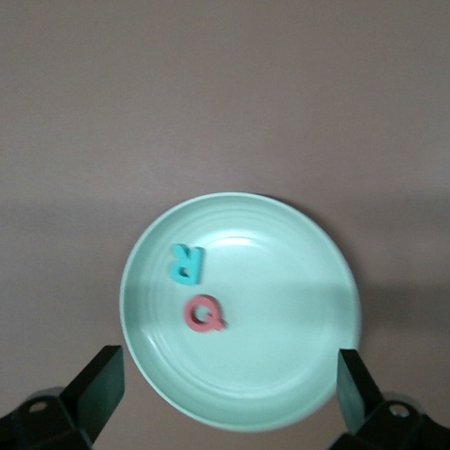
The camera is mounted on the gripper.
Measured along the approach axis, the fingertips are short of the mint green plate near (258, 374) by 145 mm.
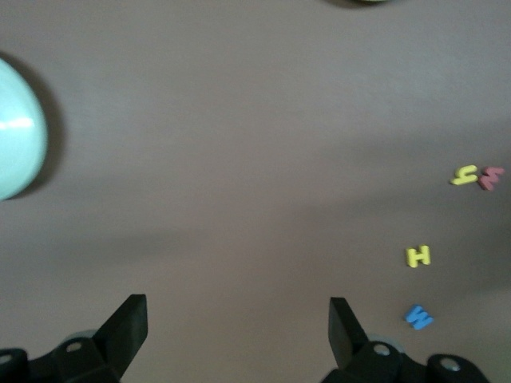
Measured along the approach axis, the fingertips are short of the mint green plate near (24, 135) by 248 mm.
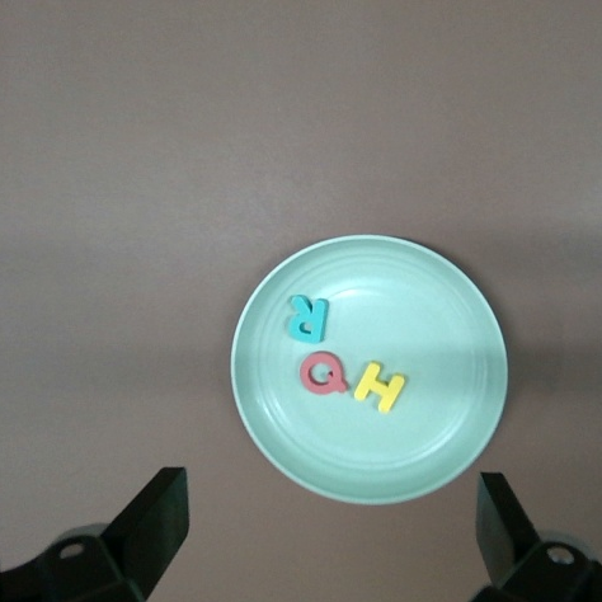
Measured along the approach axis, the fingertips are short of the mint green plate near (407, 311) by 204 mm.
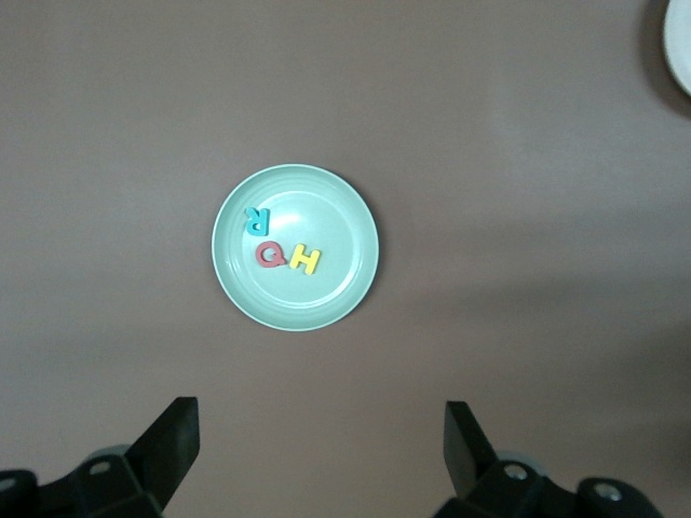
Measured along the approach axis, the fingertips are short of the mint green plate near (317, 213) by 356 mm.
